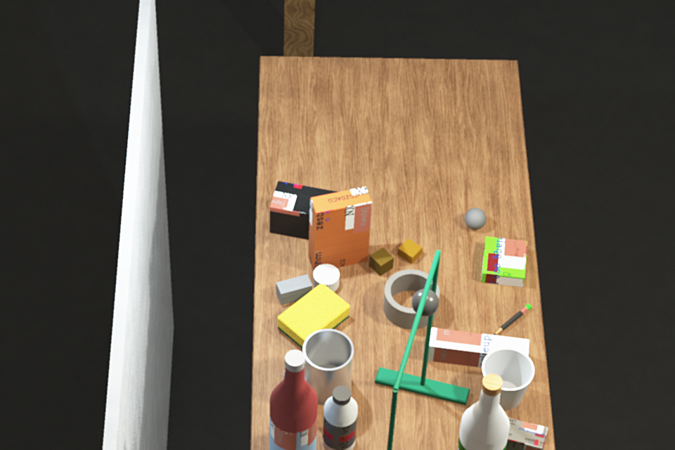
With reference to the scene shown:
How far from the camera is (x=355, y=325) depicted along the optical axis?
3303 mm

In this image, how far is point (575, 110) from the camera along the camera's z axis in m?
4.91

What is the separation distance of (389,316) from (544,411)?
1.053ft

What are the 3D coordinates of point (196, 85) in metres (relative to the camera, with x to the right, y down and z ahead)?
(-0.367, -0.364, 4.922)

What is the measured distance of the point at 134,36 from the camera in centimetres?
502.9

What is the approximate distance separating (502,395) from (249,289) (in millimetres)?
1441

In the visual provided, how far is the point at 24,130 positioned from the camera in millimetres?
4802

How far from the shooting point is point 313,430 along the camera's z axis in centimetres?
300.4

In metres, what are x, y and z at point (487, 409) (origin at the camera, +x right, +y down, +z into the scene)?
(0.231, 0.284, 2.901)

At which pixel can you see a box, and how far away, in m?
(339,228), 3.297 m

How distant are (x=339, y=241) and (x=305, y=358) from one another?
28.0 cm

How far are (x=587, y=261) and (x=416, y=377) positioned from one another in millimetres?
1459

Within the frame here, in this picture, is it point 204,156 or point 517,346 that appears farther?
point 204,156

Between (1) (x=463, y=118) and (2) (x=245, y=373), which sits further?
(2) (x=245, y=373)

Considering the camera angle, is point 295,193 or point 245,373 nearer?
point 295,193

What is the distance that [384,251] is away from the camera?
3372mm

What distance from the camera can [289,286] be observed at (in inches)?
130.40

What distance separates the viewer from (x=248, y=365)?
14.311 ft
